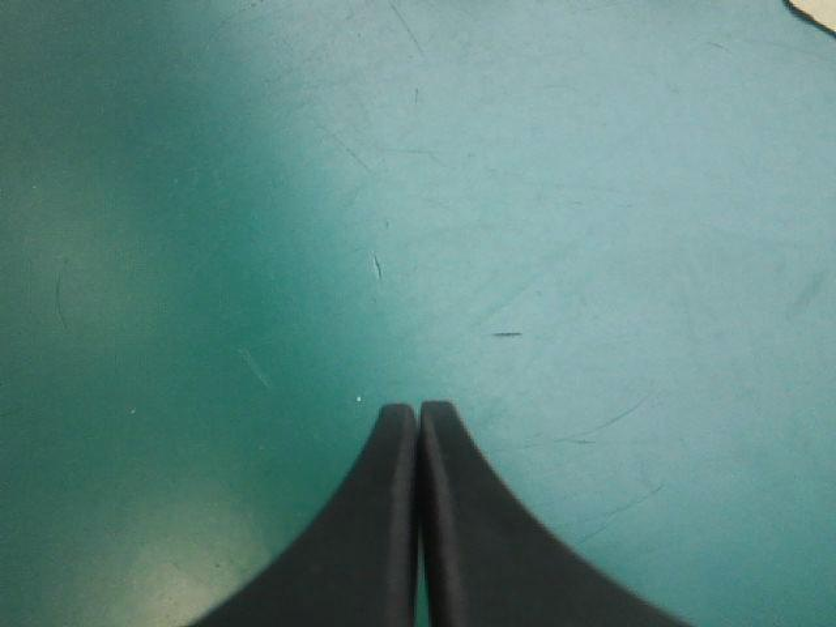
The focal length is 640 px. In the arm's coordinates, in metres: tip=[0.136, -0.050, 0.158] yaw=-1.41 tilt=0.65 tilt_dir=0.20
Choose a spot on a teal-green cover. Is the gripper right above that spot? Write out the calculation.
Teal-green cover: at (589, 196)
Where the gripper would land: (427, 460)
Gap right in the image ≈ 0.060 m
Gap up in the image ≈ 0.089 m
Image right, in the arm's axes = (cos(yaw), sin(yaw)) = (cos(-1.41), sin(-1.41)) = (0.160, -0.987)
Image up, in the arm's axes = (-sin(yaw), cos(yaw)) = (0.987, 0.160)
Move = gap right * image right + gap up * image up = 0.060 * (0.160, -0.987) + 0.089 * (0.987, 0.160) = (0.097, -0.045) m
Target = tip + move = (0.136, -0.050) + (0.097, -0.045) = (0.233, -0.095) m
Length of the move = sqrt(0.097^2 + (-0.045)^2) = 0.107 m
Lined up (within 0.02 m)? 0.107 >= 0.02, so no
